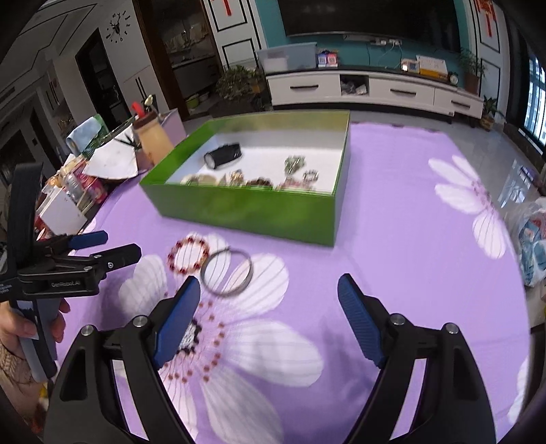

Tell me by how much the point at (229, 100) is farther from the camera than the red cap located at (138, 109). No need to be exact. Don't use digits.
One hundred thirty-two centimetres.
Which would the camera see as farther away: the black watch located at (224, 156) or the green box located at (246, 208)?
The black watch.
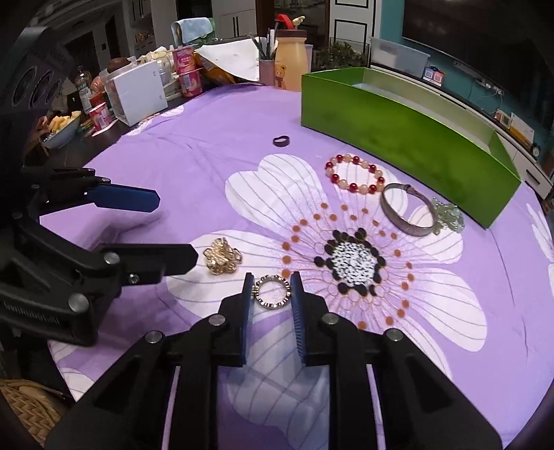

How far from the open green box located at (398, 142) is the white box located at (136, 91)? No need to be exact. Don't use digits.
Forty-six centimetres.
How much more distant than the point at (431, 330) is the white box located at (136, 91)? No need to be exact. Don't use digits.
Twenty centimetres.
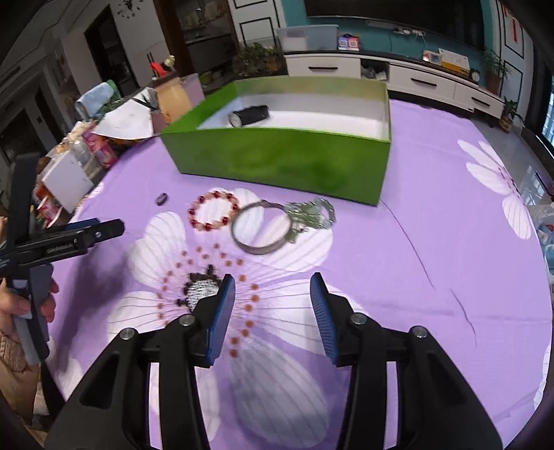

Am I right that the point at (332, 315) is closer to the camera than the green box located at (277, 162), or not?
Yes.
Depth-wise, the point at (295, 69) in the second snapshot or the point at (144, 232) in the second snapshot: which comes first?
The point at (144, 232) in the second snapshot.
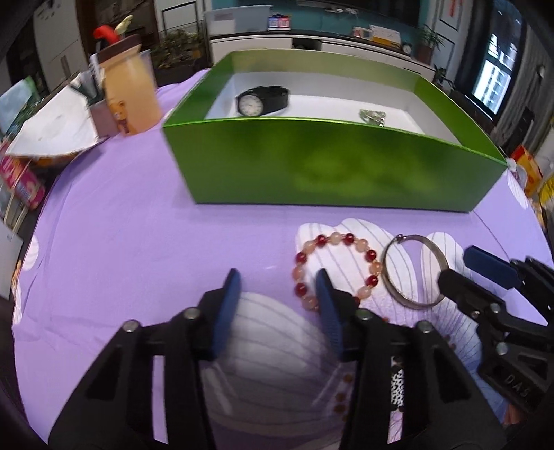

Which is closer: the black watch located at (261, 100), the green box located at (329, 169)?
The green box.
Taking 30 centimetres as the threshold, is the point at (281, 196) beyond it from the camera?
No.
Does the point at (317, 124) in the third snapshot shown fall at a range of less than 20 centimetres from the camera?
No.
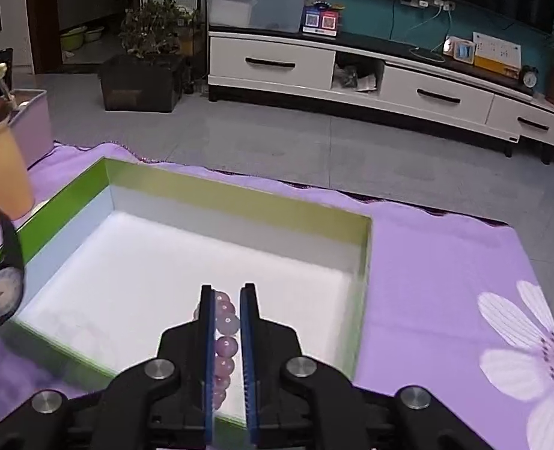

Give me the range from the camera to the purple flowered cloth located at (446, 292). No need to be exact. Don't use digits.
Thirty-six centimetres.
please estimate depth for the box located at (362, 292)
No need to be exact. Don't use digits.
Twenty-six centimetres.
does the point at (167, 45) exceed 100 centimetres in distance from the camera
Yes.
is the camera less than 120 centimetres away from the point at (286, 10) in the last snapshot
No.
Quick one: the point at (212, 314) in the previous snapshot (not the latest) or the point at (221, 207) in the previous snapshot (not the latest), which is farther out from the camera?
The point at (221, 207) in the previous snapshot (not the latest).
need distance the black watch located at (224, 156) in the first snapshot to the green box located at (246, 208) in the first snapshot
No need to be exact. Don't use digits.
Nineteen centimetres.
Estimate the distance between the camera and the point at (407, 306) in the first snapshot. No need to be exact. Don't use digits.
Sixteen centimetres.
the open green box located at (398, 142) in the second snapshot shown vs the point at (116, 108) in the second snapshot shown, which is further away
The point at (116, 108) in the second snapshot shown.
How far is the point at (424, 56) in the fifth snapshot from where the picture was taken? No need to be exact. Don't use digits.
One hundred fifty-nine centimetres.
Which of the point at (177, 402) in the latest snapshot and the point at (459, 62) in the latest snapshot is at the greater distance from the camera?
The point at (459, 62) in the latest snapshot.
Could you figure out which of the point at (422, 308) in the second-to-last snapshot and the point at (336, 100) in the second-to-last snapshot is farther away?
The point at (336, 100) in the second-to-last snapshot.
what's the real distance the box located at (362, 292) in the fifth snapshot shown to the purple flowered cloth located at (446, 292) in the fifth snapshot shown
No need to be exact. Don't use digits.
Sixteen centimetres.
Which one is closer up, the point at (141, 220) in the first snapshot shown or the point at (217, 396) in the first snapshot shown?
The point at (217, 396) in the first snapshot shown.
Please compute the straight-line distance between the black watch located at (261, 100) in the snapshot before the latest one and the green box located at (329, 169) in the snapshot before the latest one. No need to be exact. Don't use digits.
Fourteen centimetres.
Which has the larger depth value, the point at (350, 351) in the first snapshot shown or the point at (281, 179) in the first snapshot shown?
The point at (281, 179) in the first snapshot shown.
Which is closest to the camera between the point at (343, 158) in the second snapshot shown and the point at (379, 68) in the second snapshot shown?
The point at (343, 158) in the second snapshot shown.
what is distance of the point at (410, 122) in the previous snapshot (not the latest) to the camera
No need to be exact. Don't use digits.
Twenty-five centimetres.
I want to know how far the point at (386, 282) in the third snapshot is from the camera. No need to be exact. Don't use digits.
Fifteen centimetres.
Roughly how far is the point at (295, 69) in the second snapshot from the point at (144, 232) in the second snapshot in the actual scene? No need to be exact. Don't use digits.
Forty centimetres.
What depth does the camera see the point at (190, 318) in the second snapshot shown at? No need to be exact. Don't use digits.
Twelve centimetres.
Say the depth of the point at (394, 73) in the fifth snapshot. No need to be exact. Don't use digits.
One hundred fifty-nine centimetres.
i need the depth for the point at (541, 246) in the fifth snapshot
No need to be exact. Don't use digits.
One hundred twenty-one centimetres.
